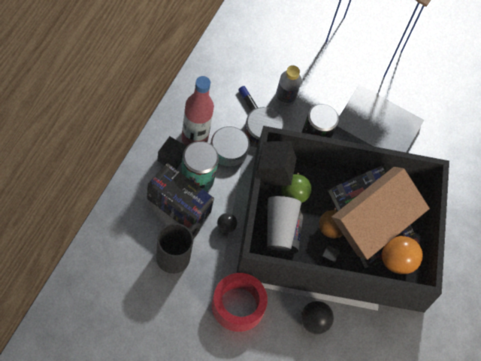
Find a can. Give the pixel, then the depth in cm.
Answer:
[200,164], 196.9 cm

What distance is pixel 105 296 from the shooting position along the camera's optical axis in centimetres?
194.0

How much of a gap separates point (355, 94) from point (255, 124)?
249 mm

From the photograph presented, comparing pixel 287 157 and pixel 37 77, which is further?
pixel 37 77

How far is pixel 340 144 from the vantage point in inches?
79.32

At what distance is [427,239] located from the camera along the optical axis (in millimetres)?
2043

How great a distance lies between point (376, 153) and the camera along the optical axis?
79.64 inches

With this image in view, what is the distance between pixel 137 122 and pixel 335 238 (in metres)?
0.991

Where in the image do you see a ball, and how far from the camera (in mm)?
(317,317), 1904 mm

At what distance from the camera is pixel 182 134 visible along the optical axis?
2.096 meters

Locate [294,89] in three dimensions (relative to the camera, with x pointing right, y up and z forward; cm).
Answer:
(12.0, 20.1, 211.6)

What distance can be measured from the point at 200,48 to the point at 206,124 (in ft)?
0.910

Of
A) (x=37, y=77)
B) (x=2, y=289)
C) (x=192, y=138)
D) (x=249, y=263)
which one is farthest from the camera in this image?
(x=37, y=77)

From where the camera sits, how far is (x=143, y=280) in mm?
1964

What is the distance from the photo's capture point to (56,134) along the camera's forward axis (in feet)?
9.196

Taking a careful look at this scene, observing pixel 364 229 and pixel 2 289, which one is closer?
pixel 364 229

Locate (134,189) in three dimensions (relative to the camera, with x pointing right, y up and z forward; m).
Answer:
(-0.226, -0.020, 2.048)

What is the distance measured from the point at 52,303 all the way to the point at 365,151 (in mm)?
714

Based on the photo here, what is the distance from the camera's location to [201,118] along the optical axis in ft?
6.508
